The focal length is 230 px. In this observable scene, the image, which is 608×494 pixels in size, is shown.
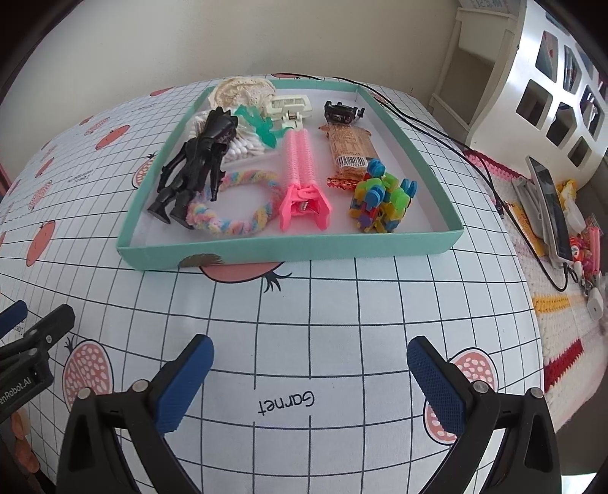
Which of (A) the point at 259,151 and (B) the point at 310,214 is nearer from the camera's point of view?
(B) the point at 310,214

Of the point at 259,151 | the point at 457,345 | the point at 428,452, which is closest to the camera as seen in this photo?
the point at 428,452

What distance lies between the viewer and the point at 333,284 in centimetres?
14.2

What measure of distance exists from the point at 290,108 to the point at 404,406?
271 mm

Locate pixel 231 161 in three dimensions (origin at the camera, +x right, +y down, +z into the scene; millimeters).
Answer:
(-67, -93, 182)

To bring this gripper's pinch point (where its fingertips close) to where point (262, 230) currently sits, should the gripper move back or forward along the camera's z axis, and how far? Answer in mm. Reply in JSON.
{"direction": "forward", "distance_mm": 24}

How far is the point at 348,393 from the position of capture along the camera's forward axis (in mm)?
112

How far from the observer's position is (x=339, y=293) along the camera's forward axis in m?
0.140

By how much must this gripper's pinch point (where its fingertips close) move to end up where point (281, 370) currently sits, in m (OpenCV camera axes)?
(-0.015, 0.018, -0.014)

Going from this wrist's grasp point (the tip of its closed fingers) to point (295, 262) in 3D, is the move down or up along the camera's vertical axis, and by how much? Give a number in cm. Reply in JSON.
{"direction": "up", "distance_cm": 4.0}

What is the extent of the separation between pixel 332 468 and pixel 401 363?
0.072 meters

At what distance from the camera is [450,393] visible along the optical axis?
62mm

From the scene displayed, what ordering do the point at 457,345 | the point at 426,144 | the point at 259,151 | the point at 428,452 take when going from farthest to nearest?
the point at 426,144, the point at 259,151, the point at 457,345, the point at 428,452

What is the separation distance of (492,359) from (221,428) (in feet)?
0.600

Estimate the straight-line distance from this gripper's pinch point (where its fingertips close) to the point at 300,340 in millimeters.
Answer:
8

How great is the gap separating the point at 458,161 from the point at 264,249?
0.925ft

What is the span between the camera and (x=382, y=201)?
0.141m

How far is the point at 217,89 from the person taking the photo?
19.9cm

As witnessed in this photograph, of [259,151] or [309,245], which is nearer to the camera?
[309,245]

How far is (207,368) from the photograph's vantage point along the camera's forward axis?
0.096 meters

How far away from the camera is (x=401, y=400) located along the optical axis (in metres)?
0.110

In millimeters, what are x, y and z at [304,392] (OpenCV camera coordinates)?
(-2, 65, 111)

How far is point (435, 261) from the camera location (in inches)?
6.18

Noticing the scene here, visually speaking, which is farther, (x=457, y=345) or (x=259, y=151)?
(x=259, y=151)

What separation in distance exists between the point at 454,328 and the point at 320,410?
0.335 ft

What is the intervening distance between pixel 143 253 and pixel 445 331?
19.7 centimetres

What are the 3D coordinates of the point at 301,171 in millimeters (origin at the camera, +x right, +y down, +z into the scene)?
(-5, -68, 156)
